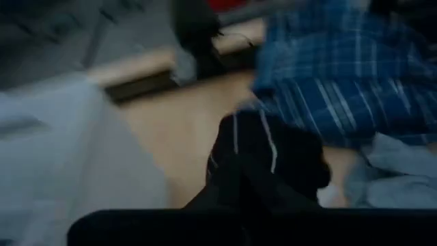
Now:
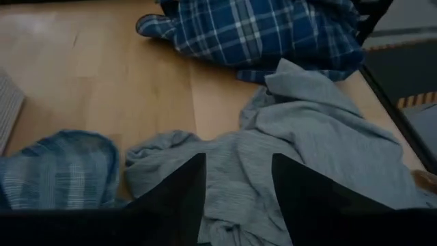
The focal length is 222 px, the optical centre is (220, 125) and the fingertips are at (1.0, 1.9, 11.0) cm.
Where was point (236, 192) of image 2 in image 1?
out of view
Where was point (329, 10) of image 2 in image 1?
[419, 79]
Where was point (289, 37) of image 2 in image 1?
[381, 113]
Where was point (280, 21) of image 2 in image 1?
[370, 101]
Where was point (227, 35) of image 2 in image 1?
[322, 118]
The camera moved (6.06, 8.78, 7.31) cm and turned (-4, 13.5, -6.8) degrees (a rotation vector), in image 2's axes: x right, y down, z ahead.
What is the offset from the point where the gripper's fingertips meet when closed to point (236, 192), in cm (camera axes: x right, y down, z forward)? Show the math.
In image 1: out of view, so can't triangulate
Estimated depth ~ 18.8 cm
Right of the camera = (x - centre x) * depth / focal length = (236 - 220) * 18.8 / 222 = 1.4 cm
Down from the camera = (y - centre y) * depth / focal length = (192 - 125) * 18.8 / 222 = 5.7 cm
Offset = (right, down, depth) - fingertips = (1.4, 5.7, 18.8) - (1.0, 1.9, 11.0) = (0.4, 3.8, 7.8) cm
Would closing now pinch that exact spot? no
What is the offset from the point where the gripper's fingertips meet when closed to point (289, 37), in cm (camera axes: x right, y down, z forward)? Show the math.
In image 1: (381, 113)
Lens distortion: small
With the camera's turn undone = (381, 113) rotated by (4, -13.5, 6.8) degrees = (313, 114)
Shift in y = 114 - 37 = 77 px
Pixels from centre = 114 - 125 = -11 px
Depth = (focal length * move down - pixels from centre * move ahead) / shift = (222 * 8.78 - (-11) * 7.31) / 77 = (1949.16 - (-80.41)) / 77 = 2029.57 / 77 = 26.4 cm
Right of the camera = (x - centre x) * depth / focal length = (289 - 220) * 26.4 / 222 = 8.2 cm
Down from the camera = (y - centre y) * depth / focal length = (37 - 125) * 26.4 / 222 = -10.5 cm
Offset = (right, down, depth) - fingertips = (8.2, -10.5, 26.4) - (1.0, 1.9, 11.0) = (7.2, -12.4, 15.4) cm
Would closing now pinch that exact spot? no
